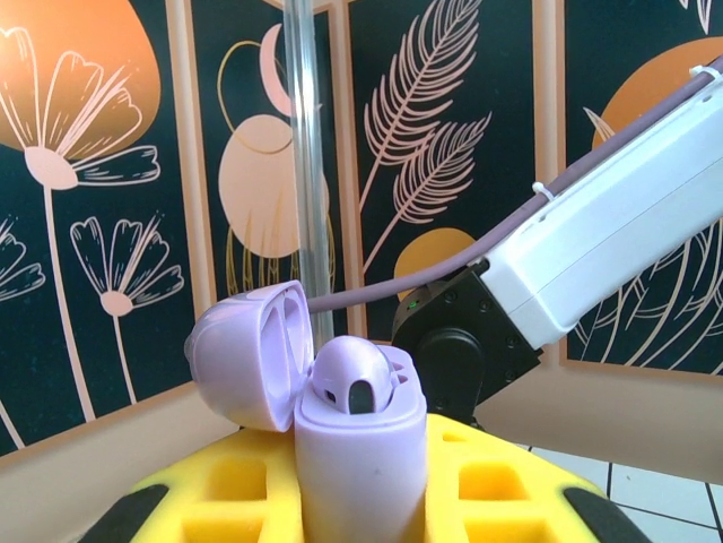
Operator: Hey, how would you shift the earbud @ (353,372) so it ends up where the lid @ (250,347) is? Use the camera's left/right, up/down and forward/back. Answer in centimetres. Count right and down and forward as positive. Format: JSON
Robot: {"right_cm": -1.6, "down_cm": -0.3, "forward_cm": 0.2}
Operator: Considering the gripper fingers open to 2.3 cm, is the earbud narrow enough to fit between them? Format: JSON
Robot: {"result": true}
